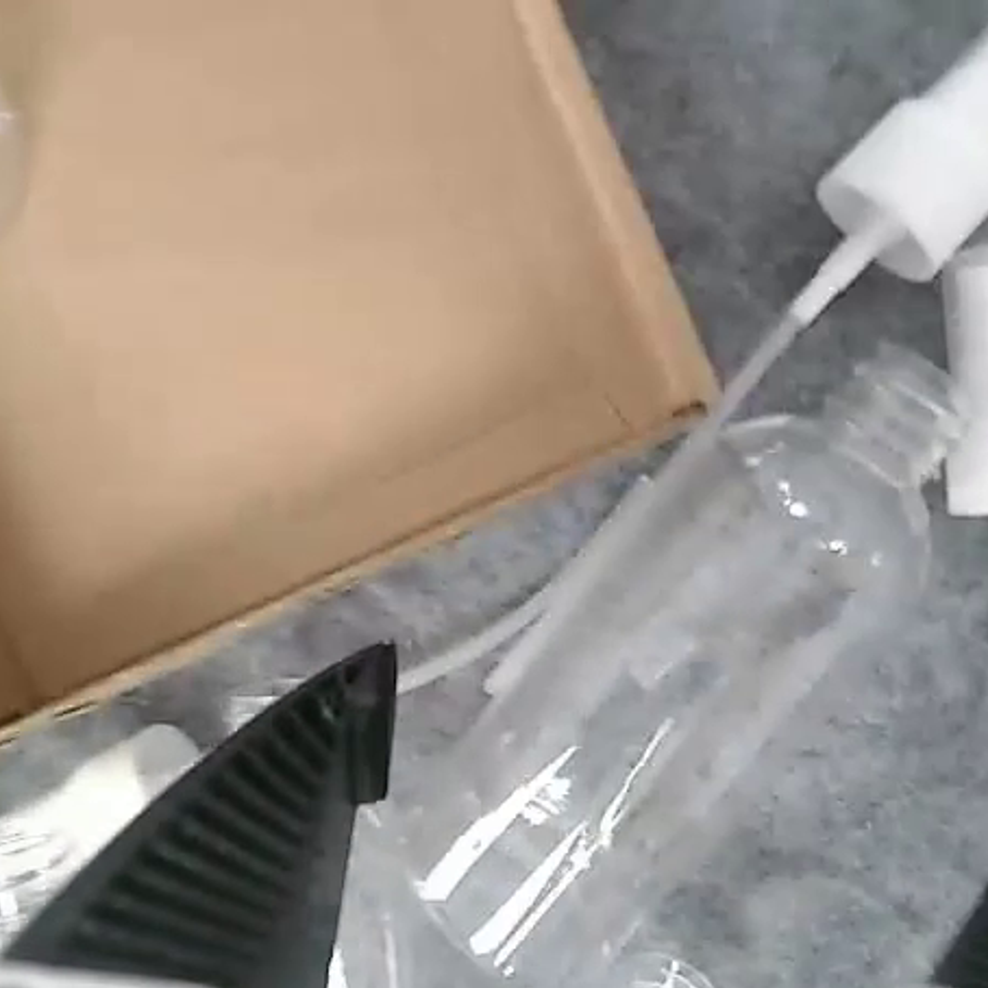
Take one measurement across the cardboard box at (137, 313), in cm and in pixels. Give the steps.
Physical size ≈ 11.1 cm
Opposite edges: (46, 112), (273, 609)
Apparent size = √((273 − 46)² + (609 − 112)²) = 546 px
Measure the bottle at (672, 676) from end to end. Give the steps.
Physical size ≈ 14.0 cm
Opposite edges: (456, 942), (927, 363)
Apparent size = √((927 − 456)² + (942 − 363)²) = 746 px
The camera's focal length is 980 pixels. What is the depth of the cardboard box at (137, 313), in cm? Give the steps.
Distance = focal length × physical size / apparent size = 980 × 11.1 / 546 = 19.9 cm
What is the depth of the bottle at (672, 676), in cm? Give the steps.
Distance = focal length × physical size / apparent size = 980 × 14.0 / 746 = 18.4 cm
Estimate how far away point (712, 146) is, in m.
0.17
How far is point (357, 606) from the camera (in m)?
0.19
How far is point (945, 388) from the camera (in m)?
0.17
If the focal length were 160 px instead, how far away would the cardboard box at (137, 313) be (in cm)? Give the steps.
Distance = focal length × physical size / apparent size = 160 × 11.1 / 546 = 3.3 cm
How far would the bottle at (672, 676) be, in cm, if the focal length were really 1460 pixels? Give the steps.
Distance = focal length × physical size / apparent size = 1460 × 14.0 / 746 = 27.4 cm
